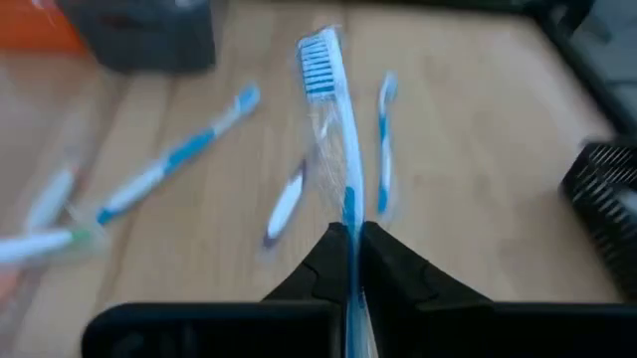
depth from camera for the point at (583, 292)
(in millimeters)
Roughly 254 millimeters
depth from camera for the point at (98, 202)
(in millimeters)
Roughly 253 millimeters
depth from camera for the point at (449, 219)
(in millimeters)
Roughly 280 millimeters
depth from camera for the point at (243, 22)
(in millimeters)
Roughly 422 millimeters
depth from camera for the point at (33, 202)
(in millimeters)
Roughly 249 millimeters
